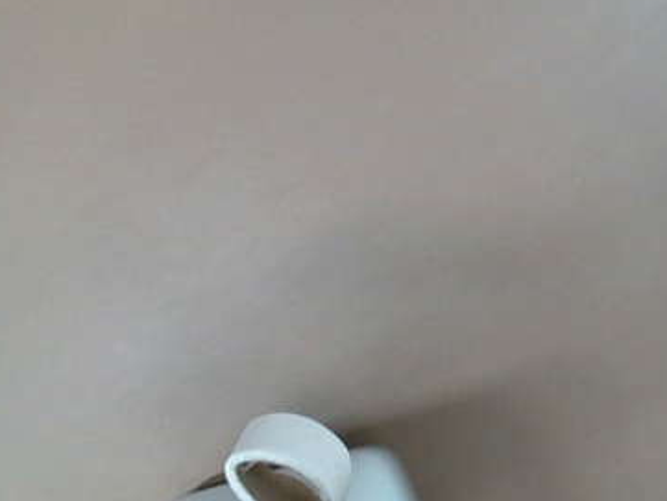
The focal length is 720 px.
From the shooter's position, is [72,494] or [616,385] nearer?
[616,385]

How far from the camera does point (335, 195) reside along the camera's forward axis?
13.12 inches

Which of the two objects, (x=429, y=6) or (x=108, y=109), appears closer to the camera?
(x=429, y=6)

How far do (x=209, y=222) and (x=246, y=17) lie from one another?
0.098 metres

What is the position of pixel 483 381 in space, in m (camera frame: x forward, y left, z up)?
(0.328, -0.070, -0.061)

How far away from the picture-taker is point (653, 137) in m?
0.285

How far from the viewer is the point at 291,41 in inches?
12.85

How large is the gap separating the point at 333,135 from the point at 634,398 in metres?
0.179

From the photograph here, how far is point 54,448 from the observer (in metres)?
0.416

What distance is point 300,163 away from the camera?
1.102ft

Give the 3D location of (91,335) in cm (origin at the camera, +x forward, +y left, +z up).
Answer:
(39.2, 13.1, -4.7)

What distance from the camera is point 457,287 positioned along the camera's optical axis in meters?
0.323

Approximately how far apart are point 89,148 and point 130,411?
5.59 inches

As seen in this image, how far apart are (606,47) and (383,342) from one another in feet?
0.532

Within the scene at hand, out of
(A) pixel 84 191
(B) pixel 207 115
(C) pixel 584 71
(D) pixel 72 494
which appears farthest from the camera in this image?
(D) pixel 72 494

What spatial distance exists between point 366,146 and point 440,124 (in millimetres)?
35

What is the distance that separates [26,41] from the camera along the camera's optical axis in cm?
37.0

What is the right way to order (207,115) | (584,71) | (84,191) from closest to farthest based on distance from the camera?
1. (584,71)
2. (207,115)
3. (84,191)

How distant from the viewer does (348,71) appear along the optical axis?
0.320 metres

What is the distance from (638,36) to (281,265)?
0.608 feet

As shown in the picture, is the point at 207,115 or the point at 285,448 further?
the point at 207,115

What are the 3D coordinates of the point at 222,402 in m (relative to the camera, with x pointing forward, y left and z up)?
(0.375, 0.058, -0.080)

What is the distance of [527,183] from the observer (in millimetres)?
305
